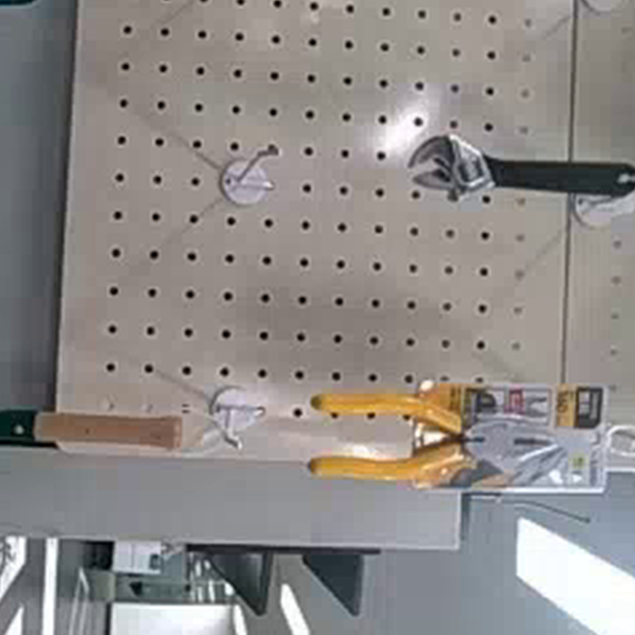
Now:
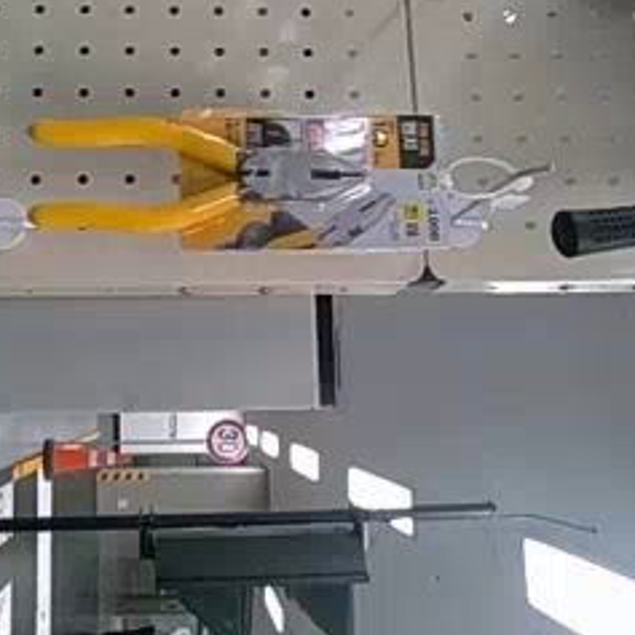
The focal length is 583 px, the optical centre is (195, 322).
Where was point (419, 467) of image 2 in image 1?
hidden
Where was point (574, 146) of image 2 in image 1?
out of view
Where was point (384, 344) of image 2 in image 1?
hidden
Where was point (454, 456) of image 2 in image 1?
hidden
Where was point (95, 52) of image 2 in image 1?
[313, 263]
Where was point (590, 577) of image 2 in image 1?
[577, 563]
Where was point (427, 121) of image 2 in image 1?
[598, 392]
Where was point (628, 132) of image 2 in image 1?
out of view
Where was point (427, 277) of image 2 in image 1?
hidden
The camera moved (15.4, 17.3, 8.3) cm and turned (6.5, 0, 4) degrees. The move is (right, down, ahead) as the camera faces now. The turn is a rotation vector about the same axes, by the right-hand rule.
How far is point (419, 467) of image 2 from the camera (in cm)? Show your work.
In image 1: hidden, so can't triangulate
Estimated depth ~ 207.9 cm
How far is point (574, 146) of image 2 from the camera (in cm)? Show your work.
In image 1: out of view, so can't triangulate
Estimated depth ~ 37.8 cm
